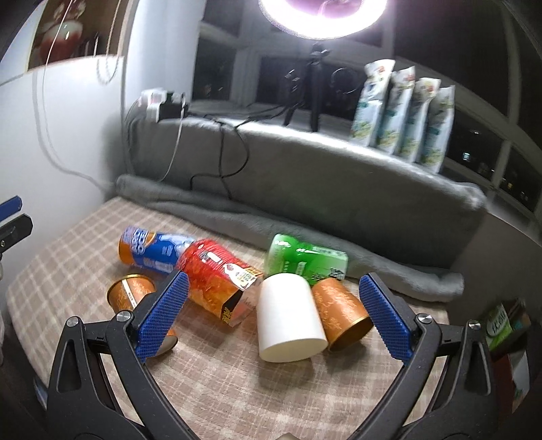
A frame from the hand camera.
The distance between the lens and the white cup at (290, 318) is 19.2 centimetres.
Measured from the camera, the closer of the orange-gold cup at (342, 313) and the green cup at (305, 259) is the orange-gold cup.
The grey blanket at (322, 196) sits 34.9 centimetres from the camera.
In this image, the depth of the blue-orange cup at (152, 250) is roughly 26.4 centimetres.
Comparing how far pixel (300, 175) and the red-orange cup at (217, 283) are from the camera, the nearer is the red-orange cup at (217, 283).
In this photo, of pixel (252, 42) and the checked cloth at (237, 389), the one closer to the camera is the checked cloth at (237, 389).
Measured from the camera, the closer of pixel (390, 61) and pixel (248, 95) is pixel (390, 61).
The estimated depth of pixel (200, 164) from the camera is 40.5 centimetres.
